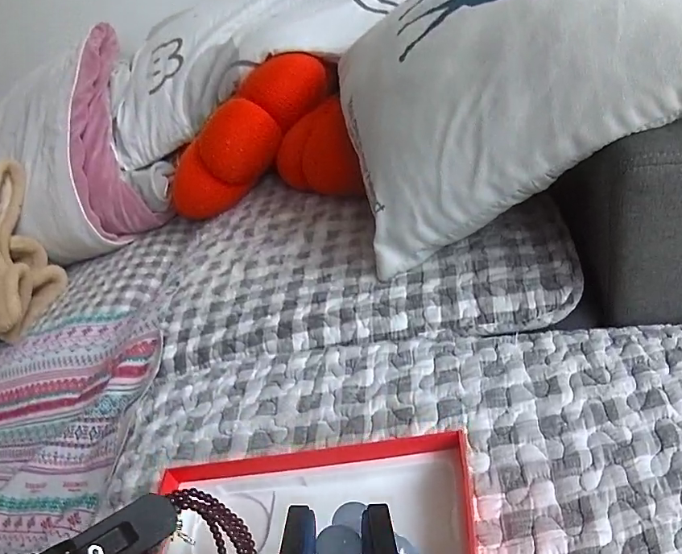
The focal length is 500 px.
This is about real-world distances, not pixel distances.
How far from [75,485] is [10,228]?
1.958 ft

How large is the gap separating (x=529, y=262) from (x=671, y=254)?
0.144 m

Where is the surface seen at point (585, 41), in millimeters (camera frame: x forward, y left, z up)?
(309, -177, 187)

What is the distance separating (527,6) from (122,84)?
792 mm

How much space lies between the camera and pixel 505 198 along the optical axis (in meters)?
0.392

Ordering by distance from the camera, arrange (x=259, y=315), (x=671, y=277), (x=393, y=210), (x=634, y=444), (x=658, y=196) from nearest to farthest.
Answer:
(x=634, y=444)
(x=658, y=196)
(x=671, y=277)
(x=393, y=210)
(x=259, y=315)

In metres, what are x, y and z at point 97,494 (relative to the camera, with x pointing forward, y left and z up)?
(0.390, 0.231, -0.192)

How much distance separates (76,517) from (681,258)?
0.564 m

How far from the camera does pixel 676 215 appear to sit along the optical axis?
298 mm

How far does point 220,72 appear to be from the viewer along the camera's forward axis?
768 mm

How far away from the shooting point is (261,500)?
0.256 meters

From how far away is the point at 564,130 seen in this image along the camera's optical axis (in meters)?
0.331

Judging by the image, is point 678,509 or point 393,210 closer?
point 678,509

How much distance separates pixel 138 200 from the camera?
0.839 m

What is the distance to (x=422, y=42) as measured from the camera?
428mm

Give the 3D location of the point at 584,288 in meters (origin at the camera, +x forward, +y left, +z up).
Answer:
(0.402, -0.215, -0.001)

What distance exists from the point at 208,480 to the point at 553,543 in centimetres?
20.5

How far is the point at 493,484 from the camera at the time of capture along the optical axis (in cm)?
25.9

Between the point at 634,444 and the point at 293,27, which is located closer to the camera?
the point at 634,444

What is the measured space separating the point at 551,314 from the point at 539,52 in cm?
21.6

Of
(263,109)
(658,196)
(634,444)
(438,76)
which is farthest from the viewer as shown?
(263,109)

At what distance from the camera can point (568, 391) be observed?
0.969 ft
